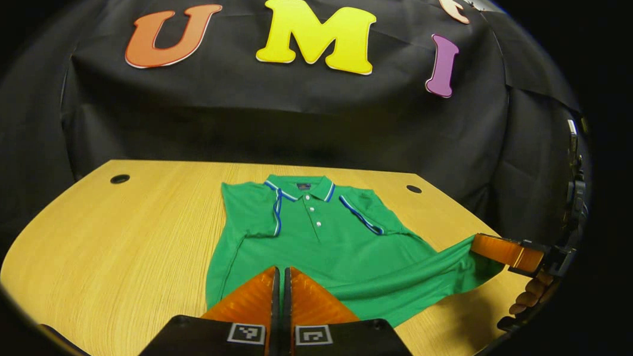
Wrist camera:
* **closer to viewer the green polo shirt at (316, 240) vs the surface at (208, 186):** green polo shirt at (316, 240)
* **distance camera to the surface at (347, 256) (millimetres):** 235
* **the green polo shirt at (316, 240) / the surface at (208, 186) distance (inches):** 10.0
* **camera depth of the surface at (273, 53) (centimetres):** 38.0
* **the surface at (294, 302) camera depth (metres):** 0.084
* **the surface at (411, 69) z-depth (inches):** 18.3
